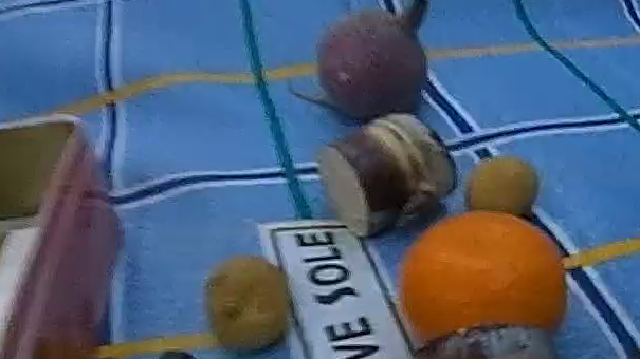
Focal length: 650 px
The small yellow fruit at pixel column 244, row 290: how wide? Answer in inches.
0.9 inches
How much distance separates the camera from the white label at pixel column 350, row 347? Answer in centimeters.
18.7 centimeters
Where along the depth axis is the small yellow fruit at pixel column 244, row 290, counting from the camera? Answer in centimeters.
17.9 centimeters
